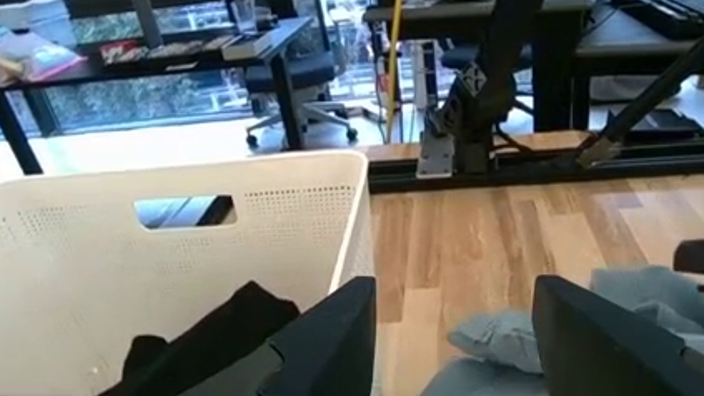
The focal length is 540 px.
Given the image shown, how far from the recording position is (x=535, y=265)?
58.5 centimetres

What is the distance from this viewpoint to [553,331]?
0.091 metres

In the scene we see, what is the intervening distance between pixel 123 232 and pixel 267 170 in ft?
0.429

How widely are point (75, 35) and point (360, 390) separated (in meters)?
3.014

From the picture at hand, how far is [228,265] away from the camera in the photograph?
0.432 meters

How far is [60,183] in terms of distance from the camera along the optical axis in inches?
16.61

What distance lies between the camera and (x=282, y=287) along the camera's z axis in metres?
0.434

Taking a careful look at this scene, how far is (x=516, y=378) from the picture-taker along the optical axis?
36.9cm

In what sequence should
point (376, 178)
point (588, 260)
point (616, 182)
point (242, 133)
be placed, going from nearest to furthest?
point (588, 260) → point (616, 182) → point (376, 178) → point (242, 133)

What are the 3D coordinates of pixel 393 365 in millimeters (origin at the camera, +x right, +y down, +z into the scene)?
(39, 155, 494)

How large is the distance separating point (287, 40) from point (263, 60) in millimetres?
233

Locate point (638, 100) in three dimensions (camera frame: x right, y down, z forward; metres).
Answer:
(0.376, -0.128, 0.679)

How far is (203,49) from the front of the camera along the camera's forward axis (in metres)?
2.072

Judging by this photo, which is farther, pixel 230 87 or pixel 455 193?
pixel 230 87

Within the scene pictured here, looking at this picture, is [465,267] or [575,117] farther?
[575,117]

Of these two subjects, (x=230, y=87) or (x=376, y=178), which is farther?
(x=230, y=87)

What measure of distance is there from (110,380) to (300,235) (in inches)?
9.53

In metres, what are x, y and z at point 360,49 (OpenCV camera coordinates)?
(0.058, -0.931, 3.401)

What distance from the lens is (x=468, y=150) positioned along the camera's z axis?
2.502ft

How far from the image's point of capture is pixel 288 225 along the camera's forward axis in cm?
40.9

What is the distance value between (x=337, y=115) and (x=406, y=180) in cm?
222.1

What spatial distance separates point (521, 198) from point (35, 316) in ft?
1.832

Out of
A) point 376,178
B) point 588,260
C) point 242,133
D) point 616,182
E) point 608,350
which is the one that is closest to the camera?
point 608,350
